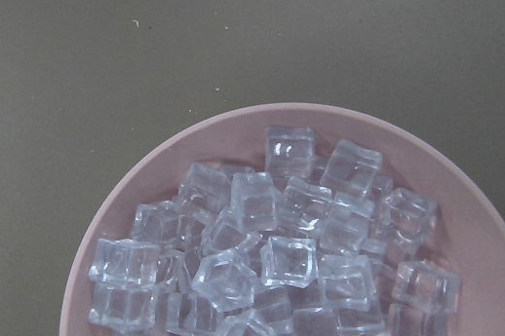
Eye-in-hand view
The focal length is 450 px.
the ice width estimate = 1 inch
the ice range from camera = 9 inches
